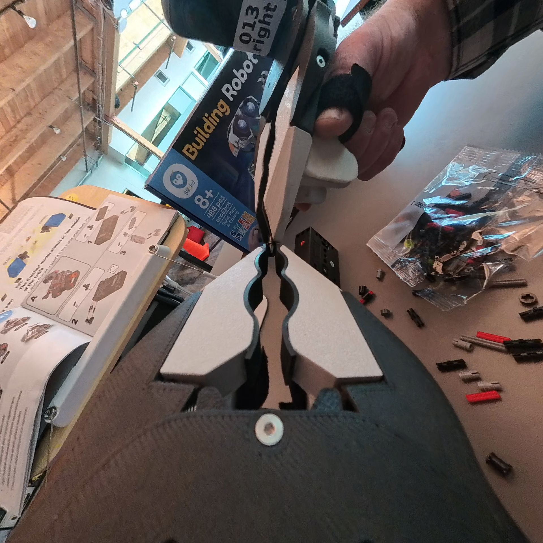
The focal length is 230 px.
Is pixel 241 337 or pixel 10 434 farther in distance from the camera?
pixel 10 434

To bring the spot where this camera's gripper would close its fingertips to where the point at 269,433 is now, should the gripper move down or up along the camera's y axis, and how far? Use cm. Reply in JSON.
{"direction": "down", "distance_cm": 5.3}

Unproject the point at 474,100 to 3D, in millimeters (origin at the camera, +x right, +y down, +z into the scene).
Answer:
(224, -189, 252)

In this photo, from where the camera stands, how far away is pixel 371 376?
0.063 meters

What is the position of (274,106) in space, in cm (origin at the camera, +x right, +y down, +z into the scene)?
(0.2, -12.5, 17.2)

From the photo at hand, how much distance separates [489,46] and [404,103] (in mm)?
59

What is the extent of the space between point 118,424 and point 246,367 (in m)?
0.033

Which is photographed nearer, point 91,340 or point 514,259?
point 514,259

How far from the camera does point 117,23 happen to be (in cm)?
363.5

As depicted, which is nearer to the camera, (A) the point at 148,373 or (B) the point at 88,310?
(A) the point at 148,373

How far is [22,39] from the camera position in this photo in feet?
10.712

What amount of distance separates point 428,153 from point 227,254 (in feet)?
1.543

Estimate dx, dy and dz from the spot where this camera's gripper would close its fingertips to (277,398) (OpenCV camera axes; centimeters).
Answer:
(0.7, 15.7, 10.3)

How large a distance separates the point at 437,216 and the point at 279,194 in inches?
6.11

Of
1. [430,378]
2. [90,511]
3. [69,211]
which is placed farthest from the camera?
[69,211]

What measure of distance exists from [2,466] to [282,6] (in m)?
0.454

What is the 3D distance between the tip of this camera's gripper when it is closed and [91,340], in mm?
233

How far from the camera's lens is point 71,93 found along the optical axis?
4594mm

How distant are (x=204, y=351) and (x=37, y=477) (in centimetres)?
31.5

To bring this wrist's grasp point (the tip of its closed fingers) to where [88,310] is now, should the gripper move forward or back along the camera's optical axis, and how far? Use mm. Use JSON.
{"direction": "forward", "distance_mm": 115}

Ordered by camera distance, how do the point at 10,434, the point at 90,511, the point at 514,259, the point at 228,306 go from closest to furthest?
the point at 90,511 → the point at 228,306 → the point at 514,259 → the point at 10,434

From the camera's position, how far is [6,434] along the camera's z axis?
0.217m

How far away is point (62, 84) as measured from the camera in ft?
14.695

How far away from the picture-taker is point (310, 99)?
12.8 cm

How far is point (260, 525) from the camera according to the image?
3.8 centimetres

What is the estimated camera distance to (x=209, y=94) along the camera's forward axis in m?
0.301

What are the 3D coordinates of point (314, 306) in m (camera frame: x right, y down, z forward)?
(0.016, 0.013, 0.087)
